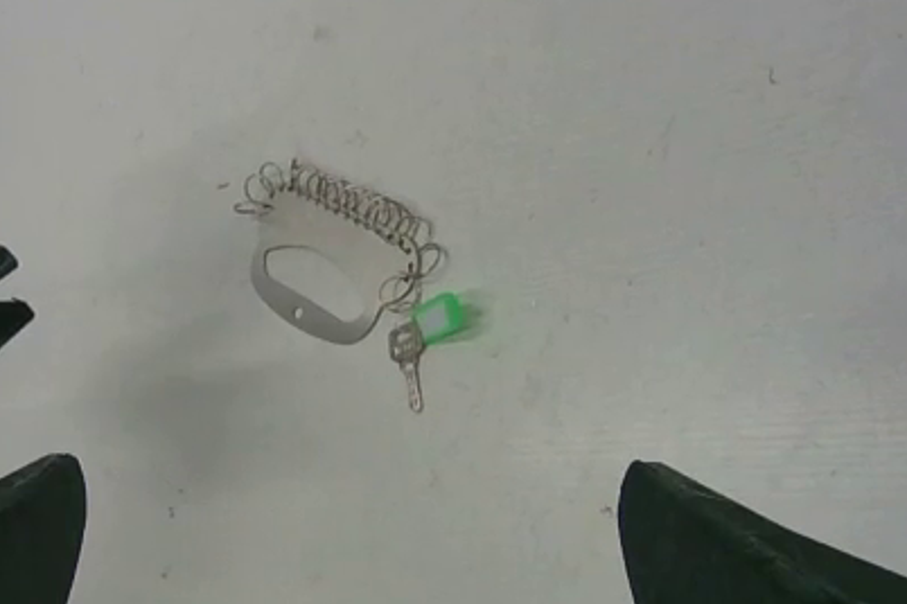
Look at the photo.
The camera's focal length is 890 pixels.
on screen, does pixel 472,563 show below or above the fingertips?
Below.
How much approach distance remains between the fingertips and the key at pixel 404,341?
26.5 centimetres forward.
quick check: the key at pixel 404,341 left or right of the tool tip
right
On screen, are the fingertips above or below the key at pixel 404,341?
Below.
